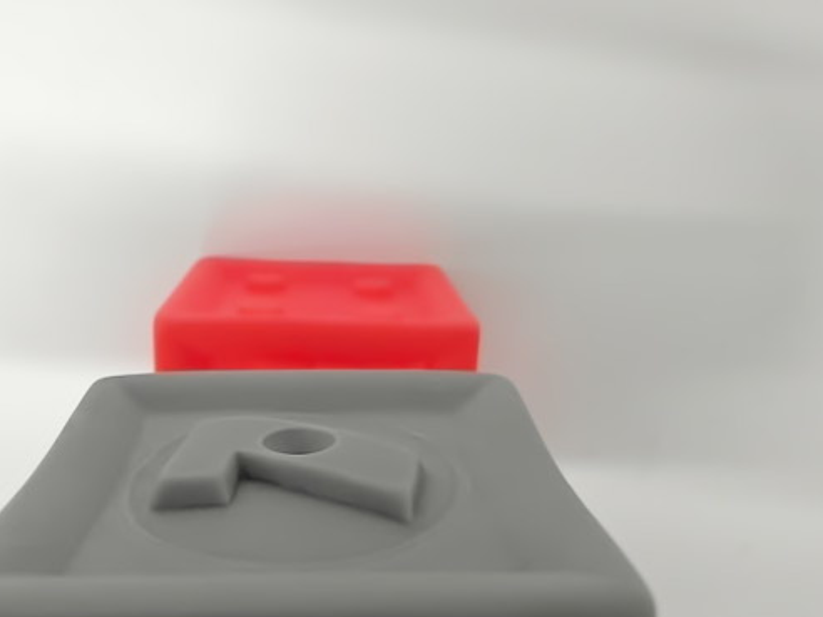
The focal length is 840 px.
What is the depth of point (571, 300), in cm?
18.9
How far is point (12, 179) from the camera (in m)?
0.183
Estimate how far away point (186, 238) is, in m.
0.186
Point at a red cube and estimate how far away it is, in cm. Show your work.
Position in the image: (241, 311)
Opposite edges: (156, 314), (470, 312)
Size in the image = √((470 − 156)² + (314 − 312)²) = 314 px
Real size ≈ 5.5 cm
Distance from the camera = focal length × real size ÷ size in the image = 840 × 5.5 ÷ 314 = 14.7 cm
